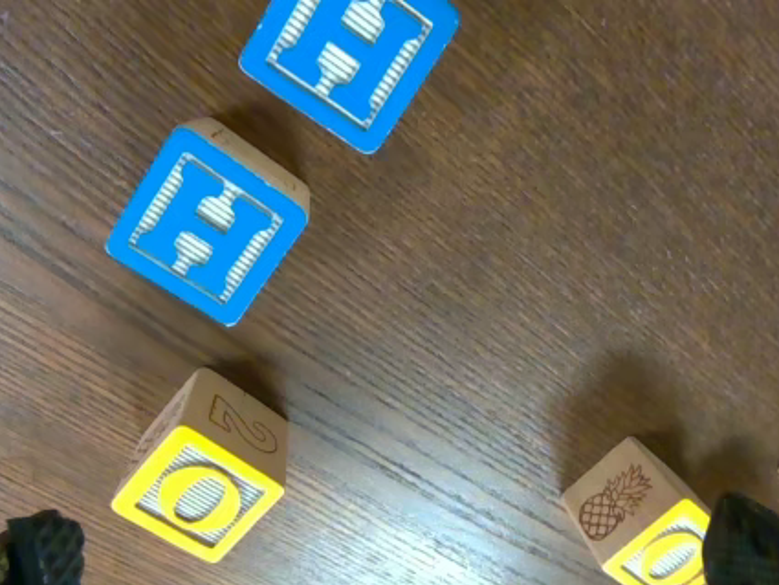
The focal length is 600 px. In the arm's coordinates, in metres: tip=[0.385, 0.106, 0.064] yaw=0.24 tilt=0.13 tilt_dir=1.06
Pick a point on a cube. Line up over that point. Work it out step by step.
Cube: pixel (200, 486)
Spot straight below the gripper: (348, 359)
Error right in the picture: about -0.036 m
Error up in the picture: about -0.019 m
Picture right, in the arm's axes = (cos(yaw), sin(yaw)) = (cos(0.24), sin(0.24)) = (0.971, 0.238)
Picture up, in the arm's axes = (-sin(yaw), cos(yaw)) = (-0.238, 0.971)
Move = error right * picture right + error up * picture up = -0.036 * (0.971, 0.238) + (-0.019) * (-0.238, 0.971) = (-0.030, -0.027) m
Target = tip + move = (0.385, 0.106) + (-0.030, -0.027) = (0.355, 0.079) m
Distance to move = sqrt((-0.030)^2 + (-0.027)^2) = 0.040 m
Lined up before the move (within 0.02 m)? 0.040 >= 0.02, so no
